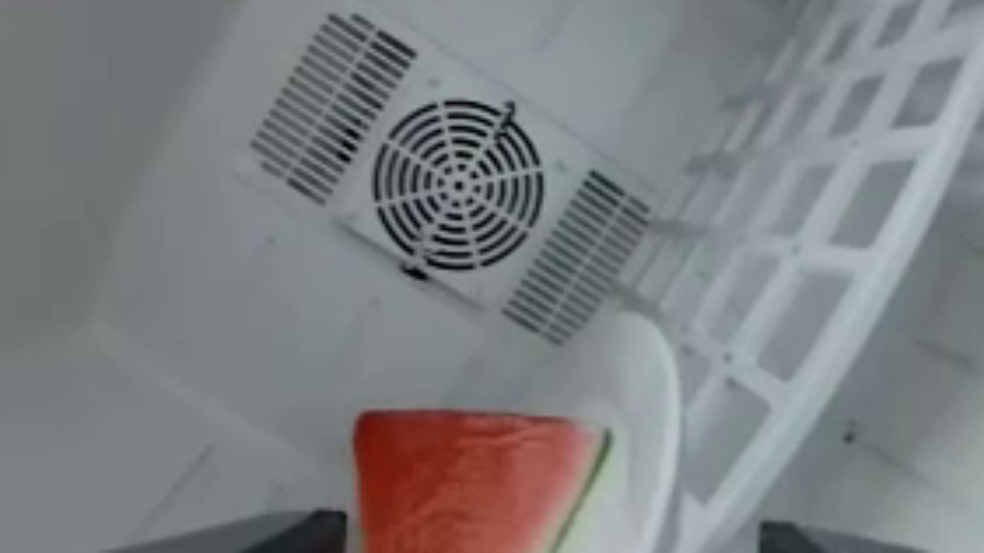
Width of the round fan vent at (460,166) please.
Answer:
8.2 cm
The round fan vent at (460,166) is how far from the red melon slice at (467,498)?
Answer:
15.6 cm
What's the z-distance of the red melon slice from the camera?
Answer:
14.8 cm
